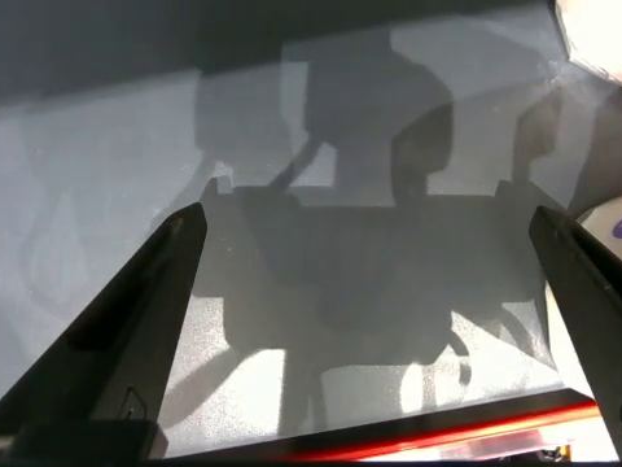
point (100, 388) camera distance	7 cm
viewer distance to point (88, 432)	6 cm
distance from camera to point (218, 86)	15 cm
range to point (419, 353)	15 cm
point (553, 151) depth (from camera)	14 cm
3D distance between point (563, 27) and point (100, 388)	16 cm
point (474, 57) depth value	14 cm
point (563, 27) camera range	13 cm
